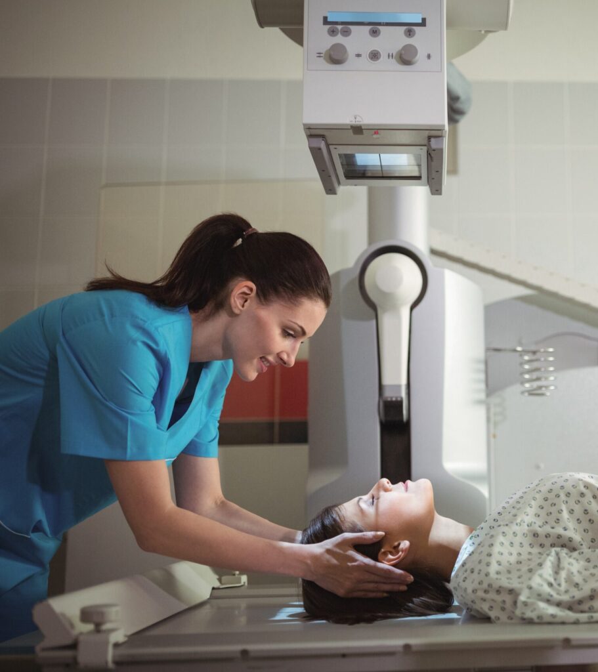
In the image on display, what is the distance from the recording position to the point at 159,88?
281 centimetres

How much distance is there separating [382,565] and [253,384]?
4.50 feet

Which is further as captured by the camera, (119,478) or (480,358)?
(480,358)

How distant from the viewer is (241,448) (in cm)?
250

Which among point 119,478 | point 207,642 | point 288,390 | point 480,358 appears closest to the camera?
point 207,642

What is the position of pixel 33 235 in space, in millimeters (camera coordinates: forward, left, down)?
(2729, 959, -363)

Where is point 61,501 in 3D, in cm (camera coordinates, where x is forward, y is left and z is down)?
(135, 42, 30)

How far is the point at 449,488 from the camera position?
174cm

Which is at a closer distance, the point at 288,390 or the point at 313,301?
the point at 313,301

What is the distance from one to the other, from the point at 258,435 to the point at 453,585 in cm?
136

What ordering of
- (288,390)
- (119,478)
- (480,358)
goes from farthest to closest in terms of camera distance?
(288,390) → (480,358) → (119,478)

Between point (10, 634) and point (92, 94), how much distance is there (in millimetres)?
2096

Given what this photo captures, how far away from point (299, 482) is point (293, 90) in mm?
1417

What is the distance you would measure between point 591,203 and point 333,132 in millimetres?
1711

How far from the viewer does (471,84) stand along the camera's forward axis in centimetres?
276

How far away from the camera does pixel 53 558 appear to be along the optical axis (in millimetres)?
2471

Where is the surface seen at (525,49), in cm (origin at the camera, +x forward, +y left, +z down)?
(279, -83, -106)

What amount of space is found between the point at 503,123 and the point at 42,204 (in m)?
1.70

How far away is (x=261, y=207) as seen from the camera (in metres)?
2.70

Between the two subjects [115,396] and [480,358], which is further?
[480,358]

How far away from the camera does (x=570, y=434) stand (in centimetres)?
252

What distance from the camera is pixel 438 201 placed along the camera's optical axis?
2705 millimetres

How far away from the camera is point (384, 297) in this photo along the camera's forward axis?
178 centimetres
